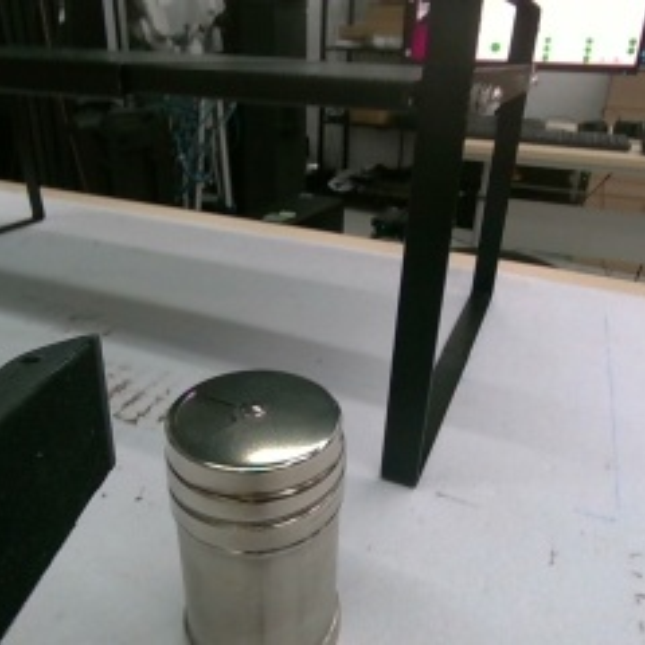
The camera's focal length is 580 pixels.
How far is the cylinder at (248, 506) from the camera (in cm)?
13.0
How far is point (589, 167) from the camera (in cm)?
120.4
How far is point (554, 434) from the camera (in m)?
0.265
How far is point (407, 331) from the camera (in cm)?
20.0
